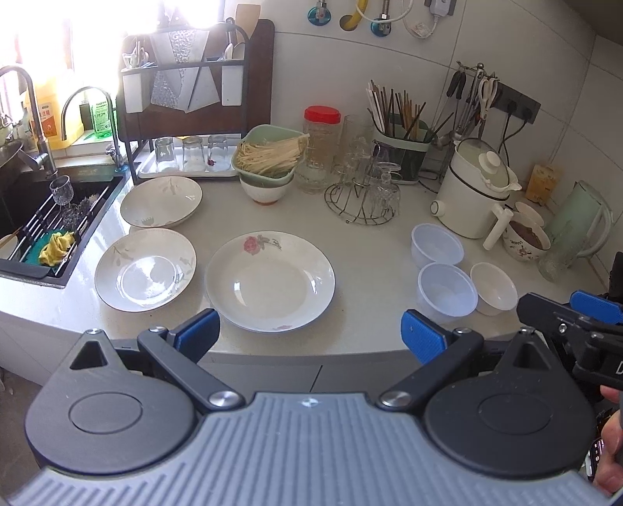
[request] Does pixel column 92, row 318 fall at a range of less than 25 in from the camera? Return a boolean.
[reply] True
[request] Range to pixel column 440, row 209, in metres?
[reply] That's 0.651 m.
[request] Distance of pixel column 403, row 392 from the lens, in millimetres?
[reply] 62 mm from the camera.
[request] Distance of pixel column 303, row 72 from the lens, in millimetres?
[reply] The depth is 648 mm.
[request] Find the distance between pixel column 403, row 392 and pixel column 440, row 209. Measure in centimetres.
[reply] Approximately 66.7 cm.
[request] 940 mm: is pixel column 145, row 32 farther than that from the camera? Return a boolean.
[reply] False
